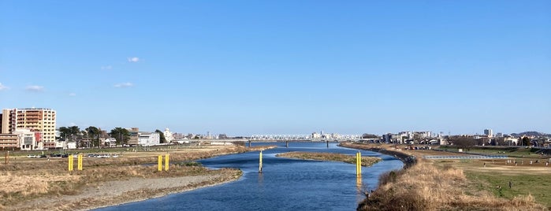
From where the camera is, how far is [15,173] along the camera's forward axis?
5084 centimetres

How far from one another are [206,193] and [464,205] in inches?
958

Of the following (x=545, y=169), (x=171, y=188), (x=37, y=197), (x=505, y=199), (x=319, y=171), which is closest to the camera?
(x=505, y=199)

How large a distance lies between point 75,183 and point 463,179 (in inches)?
1388

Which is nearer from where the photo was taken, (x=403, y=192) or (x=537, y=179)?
(x=403, y=192)

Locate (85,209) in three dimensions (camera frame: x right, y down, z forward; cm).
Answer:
(-1316, 718, 3139)

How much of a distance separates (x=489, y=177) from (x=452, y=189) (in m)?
13.4

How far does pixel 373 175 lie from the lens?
60.4 m

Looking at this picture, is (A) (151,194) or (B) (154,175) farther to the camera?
(B) (154,175)

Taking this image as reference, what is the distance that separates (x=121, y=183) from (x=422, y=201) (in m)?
31.6

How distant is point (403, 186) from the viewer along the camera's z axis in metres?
30.6

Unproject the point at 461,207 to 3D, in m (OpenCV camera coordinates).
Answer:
(9.57, 5.25, 23.33)

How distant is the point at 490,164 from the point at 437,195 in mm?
43704

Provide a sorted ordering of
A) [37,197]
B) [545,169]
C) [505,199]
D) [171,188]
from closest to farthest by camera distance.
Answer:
[505,199] < [37,197] < [171,188] < [545,169]

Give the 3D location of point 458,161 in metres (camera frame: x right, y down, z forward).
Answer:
(29.48, 9.08, 73.06)

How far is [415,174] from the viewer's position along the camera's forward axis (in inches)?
1640

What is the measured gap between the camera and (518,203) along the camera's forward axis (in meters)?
22.6

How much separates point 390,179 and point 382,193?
34.8 ft

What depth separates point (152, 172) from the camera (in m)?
56.3

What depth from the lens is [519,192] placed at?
29.0 m

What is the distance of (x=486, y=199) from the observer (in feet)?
79.4

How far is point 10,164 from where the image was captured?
2616 inches

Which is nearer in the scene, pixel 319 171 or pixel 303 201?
pixel 303 201
